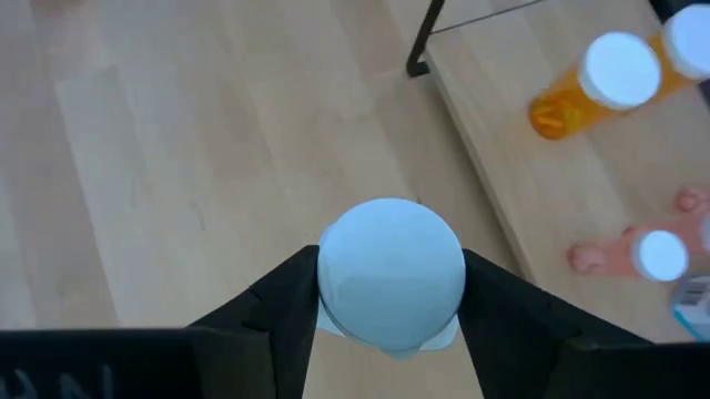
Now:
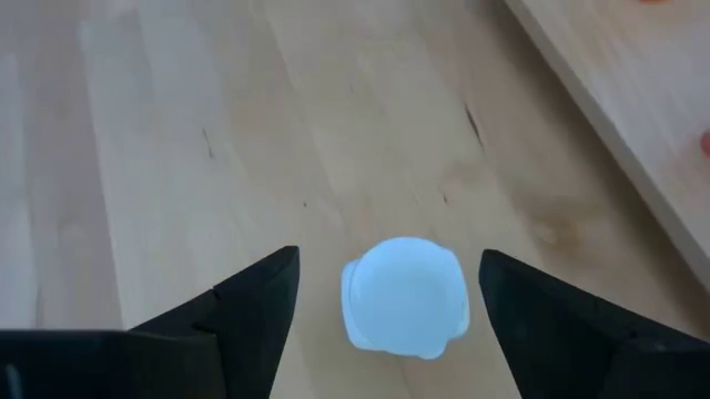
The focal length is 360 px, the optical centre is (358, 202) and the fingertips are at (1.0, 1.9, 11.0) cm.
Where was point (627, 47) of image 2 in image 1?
[529, 170]
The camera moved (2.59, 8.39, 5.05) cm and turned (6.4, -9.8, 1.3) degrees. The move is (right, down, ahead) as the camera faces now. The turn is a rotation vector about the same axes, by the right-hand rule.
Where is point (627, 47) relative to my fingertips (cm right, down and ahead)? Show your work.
Same point in image 1: (529, 170)
Lens distortion: small
Corrected for the turn = (529, 170) rotated by (-6.4, 9.8, -1.3) degrees = (611, 204)
Parallax in y = 204 - 47 = 157 px
Pixels from centre = 204 - 202 = 2 px
Depth = (focal length * move down - pixels from centre * move ahead) / parallax = (360 * 8.39 - 2 * 5.05) / 157 = (3020.4 - 10.1) / 157 = 3010.3 / 157 = 19.2 cm
Right of the camera: about 14.6 cm
Down from the camera: about -8.4 cm
From the fingertips = (right, down, depth) - fingertips = (14.6, -8.4, 19.2) - (1.0, 1.9, 11.0) = (13.6, -10.3, 8.2) cm
If I closed now, would that point be between the fingertips? no
